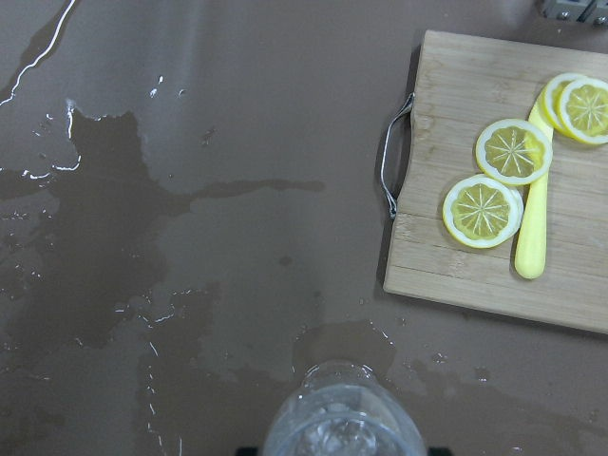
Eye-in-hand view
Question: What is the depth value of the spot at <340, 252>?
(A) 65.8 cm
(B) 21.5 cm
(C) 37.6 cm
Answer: (C) 37.6 cm

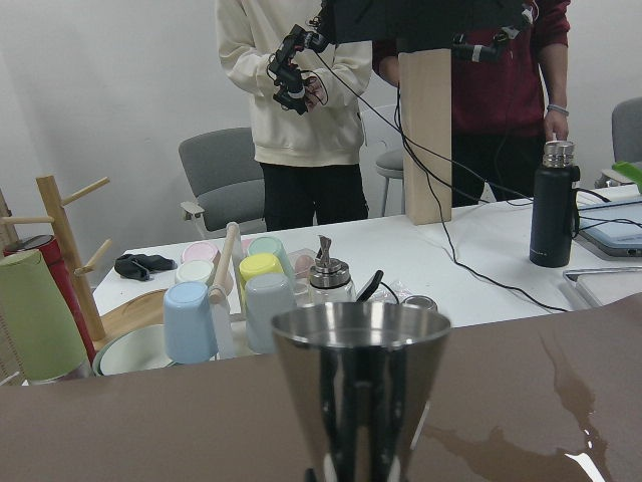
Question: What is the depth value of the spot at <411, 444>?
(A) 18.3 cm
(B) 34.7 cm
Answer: (A) 18.3 cm

